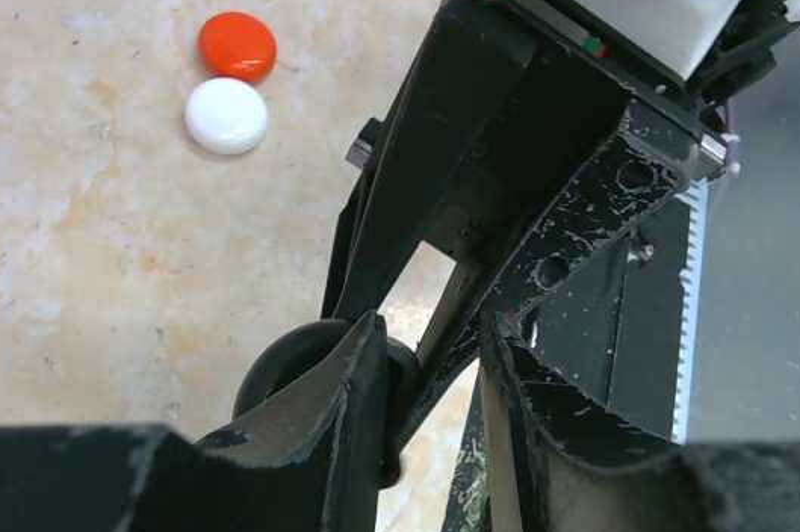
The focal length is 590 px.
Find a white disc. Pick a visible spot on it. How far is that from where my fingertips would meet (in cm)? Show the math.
Where the fingertips would meet: at (434, 327), depth ≈ 14.9 cm
White disc: at (227, 115), depth ≈ 35.6 cm
Forward = object depth - fingertip depth = 35.6 - 14.9 = 20.7 cm
Right of the fingertips ≈ -12.4 cm
Down from the fingertips ≈ -10.2 cm
Total distance = √(forward² + right² + down²) = √(20.7² + (-12.4)² + (-10.2)²) = 26.2 cm
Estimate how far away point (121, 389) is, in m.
0.309
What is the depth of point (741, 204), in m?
0.499
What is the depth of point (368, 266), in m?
0.154
